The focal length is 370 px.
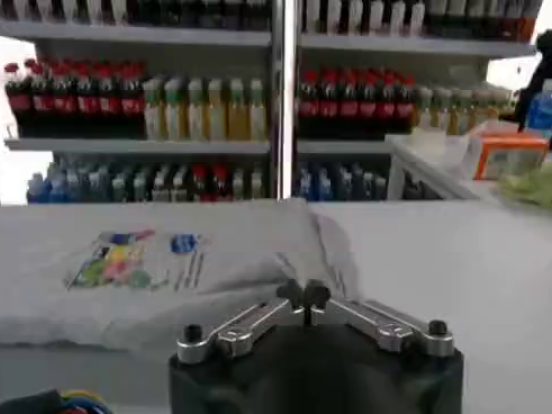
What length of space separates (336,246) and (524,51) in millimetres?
1309

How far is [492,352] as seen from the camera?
12.59 inches

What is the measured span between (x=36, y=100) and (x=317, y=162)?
1034mm

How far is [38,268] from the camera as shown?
439mm

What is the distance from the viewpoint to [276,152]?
1268 mm

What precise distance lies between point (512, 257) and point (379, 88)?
983 mm

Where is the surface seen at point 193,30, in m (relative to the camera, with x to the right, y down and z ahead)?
(-0.261, -0.560, 1.205)

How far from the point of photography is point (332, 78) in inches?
52.30

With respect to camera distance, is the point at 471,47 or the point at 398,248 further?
the point at 471,47

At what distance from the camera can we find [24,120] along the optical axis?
1.30m

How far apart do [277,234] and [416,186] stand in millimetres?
1080

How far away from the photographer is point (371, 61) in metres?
1.56

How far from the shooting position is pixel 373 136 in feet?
4.54

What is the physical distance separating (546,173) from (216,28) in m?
1.07

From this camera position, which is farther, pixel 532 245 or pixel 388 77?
pixel 388 77

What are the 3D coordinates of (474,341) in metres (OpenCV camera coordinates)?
(0.186, 0.125, 0.333)

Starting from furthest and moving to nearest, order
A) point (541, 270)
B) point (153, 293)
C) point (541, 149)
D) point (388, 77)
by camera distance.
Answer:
1. point (388, 77)
2. point (541, 149)
3. point (541, 270)
4. point (153, 293)

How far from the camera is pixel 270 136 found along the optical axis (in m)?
1.32

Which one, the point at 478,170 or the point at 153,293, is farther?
the point at 478,170

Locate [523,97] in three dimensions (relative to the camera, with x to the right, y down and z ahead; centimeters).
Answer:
(77.6, -34.4, 112.5)

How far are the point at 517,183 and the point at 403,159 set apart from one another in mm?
467

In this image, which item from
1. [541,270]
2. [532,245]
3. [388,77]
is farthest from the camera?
[388,77]

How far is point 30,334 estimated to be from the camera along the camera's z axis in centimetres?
33.5
